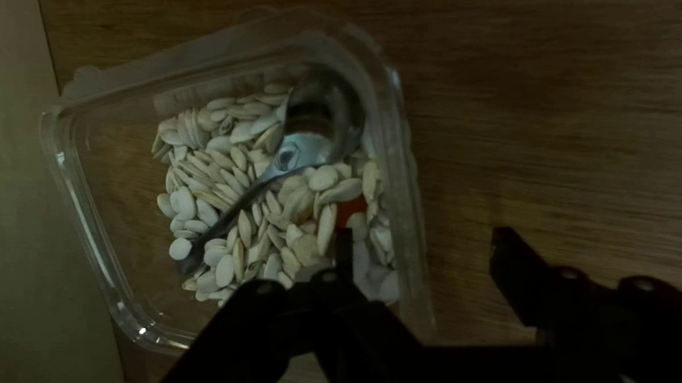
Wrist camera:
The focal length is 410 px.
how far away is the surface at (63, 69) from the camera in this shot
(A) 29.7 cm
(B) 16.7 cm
A
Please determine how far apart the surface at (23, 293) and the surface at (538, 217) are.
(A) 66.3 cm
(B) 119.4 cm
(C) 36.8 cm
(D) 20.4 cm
C
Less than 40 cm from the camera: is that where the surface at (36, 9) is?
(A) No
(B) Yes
B
